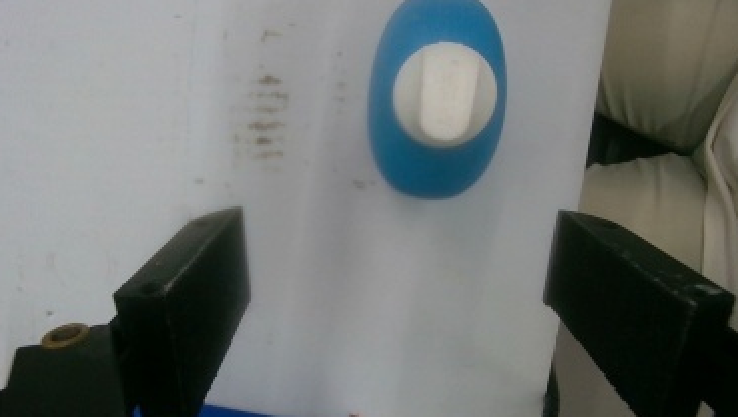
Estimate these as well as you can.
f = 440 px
<question>Which is nearer to the camera, would you say: point (173, 175) or point (612, 291)?</question>
<answer>Going with point (612, 291).</answer>
<question>Please report the distance between the lens and point (237, 33). Measure in mm.</question>
<answer>Depth: 323 mm.</answer>
<question>Roughly how far is point (237, 33) from point (327, 271) in the actual scene (mm)?</question>
<answer>Approximately 192 mm.</answer>
<question>Which object has the greater depth, point (672, 137) or point (327, 271)?</question>
<answer>The more distant is point (672, 137).</answer>
<question>Report the depth value at point (374, 323). Measure in mm.</question>
<answer>Roughly 337 mm.</answer>
<question>How far does the camera sit from point (420, 323) (mm)?</question>
<answer>Around 335 mm.</answer>
